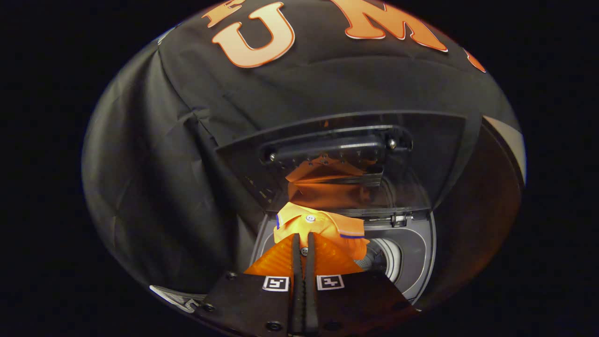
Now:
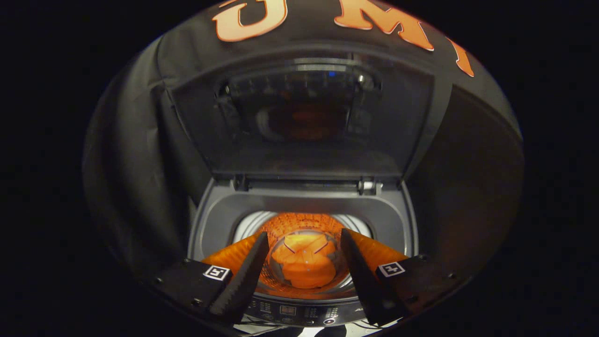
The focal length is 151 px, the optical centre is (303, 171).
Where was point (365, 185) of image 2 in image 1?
[397, 218]
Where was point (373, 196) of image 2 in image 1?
[403, 227]
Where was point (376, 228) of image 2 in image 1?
[405, 250]
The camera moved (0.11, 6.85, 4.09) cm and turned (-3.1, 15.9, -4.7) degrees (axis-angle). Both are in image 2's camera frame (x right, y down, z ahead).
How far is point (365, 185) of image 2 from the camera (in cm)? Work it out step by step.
Same point in image 1: (397, 218)
Lens distortion: too large to triangulate
Estimated depth ≈ 23.2 cm
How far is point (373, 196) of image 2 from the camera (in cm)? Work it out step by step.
Same point in image 1: (403, 227)
Lens distortion: too large to triangulate
Estimated depth ≈ 21.8 cm
